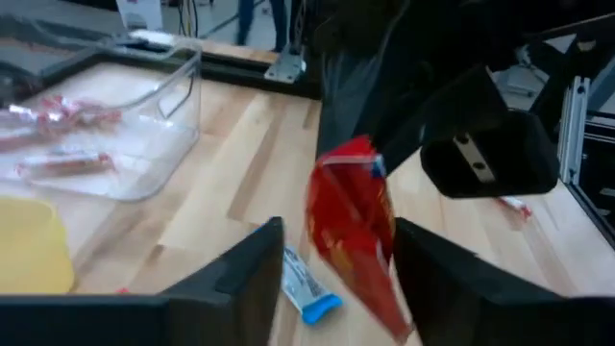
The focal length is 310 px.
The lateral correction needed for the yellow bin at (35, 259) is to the left.
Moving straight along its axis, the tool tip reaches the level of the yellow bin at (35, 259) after 58 mm.
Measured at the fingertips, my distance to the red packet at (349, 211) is 29 mm.
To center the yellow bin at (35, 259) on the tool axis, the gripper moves 174 mm to the left and 54 mm down.
